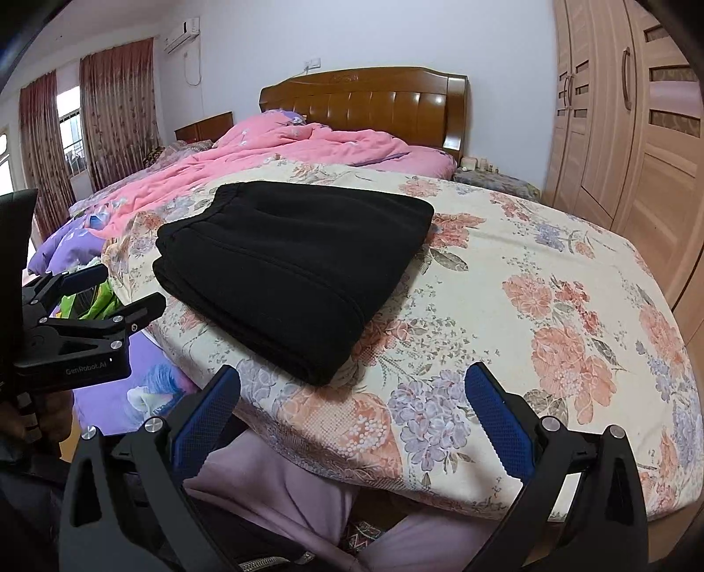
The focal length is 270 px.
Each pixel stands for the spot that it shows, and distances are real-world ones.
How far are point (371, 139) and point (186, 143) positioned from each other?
292.1cm

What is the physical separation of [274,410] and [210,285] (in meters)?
0.117

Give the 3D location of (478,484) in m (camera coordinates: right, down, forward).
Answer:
(0.082, 0.126, 0.130)

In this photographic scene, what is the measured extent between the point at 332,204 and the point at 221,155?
1.299 m

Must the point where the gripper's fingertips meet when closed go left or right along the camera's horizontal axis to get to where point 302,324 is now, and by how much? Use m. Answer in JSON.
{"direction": "left", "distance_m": 0.034}

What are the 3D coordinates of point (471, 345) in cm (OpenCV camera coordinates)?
(10.5, 4.8, 22.2)

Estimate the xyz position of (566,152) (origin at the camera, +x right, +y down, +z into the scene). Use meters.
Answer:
(1.079, -0.699, 0.915)

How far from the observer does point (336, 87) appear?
1.642 meters

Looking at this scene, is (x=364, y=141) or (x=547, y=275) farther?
(x=364, y=141)

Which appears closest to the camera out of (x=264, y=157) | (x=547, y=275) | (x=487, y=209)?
(x=547, y=275)

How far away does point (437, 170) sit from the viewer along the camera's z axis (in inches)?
47.59

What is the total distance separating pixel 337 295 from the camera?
0.642ft

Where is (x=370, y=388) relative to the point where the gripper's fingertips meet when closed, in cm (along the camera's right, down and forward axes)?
(1.2, 3.8, 7.0)

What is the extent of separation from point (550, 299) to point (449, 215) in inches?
8.32

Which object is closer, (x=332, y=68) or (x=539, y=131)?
(x=539, y=131)

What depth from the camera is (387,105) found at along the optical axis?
1.539m

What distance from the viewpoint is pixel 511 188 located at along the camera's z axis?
4.223ft

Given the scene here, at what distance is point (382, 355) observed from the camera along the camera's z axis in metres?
0.222

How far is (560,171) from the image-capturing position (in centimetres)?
103.8

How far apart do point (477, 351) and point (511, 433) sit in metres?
0.158

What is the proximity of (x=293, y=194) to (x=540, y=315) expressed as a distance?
1.106 feet

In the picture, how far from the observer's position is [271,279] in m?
0.201

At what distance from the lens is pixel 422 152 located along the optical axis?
1368mm

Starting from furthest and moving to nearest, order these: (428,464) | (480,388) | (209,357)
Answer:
(209,357) > (428,464) > (480,388)

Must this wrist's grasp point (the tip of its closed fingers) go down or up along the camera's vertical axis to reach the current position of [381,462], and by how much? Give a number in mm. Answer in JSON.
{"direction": "down", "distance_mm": 77}

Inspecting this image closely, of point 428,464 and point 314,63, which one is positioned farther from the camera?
point 314,63

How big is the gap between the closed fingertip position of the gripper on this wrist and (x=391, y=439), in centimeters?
7.8
